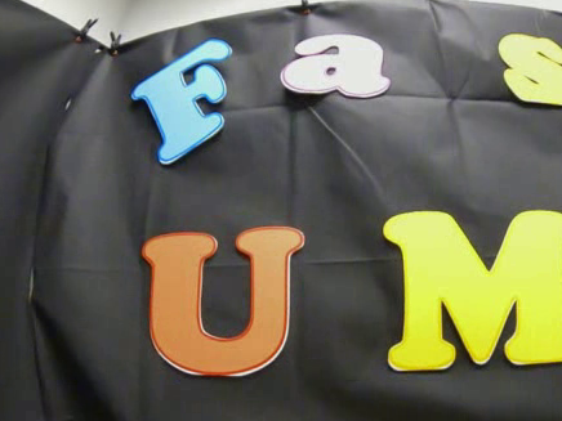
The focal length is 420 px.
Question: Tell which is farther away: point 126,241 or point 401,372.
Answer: point 126,241

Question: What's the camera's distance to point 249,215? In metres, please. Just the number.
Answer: 0.744

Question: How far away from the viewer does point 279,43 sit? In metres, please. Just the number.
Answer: 0.917

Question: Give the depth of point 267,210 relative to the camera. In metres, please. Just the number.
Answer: 0.739

